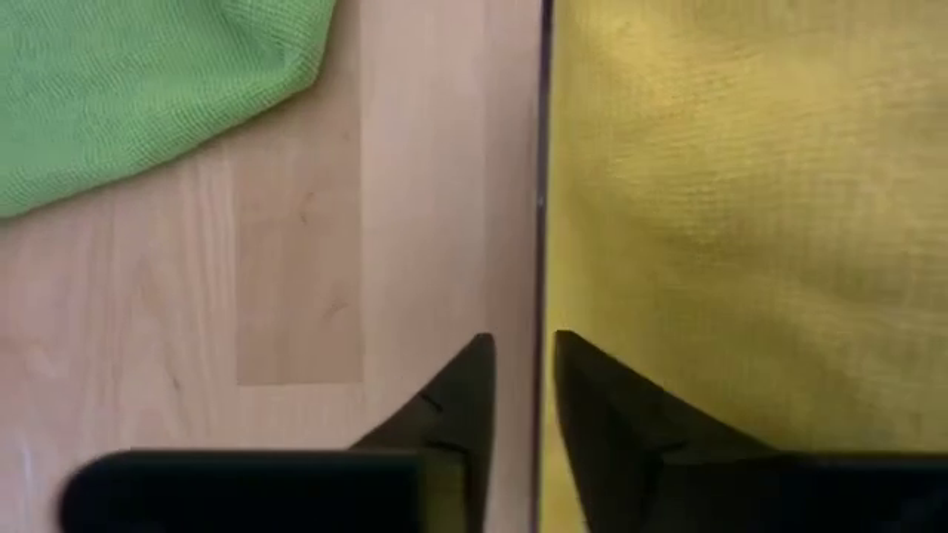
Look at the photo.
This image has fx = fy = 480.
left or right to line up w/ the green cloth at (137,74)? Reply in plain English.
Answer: Going by the photo, left.
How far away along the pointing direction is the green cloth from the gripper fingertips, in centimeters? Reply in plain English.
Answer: 9.7 cm forward.
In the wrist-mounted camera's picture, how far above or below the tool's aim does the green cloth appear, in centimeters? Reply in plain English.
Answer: Should be 6.2 cm up.
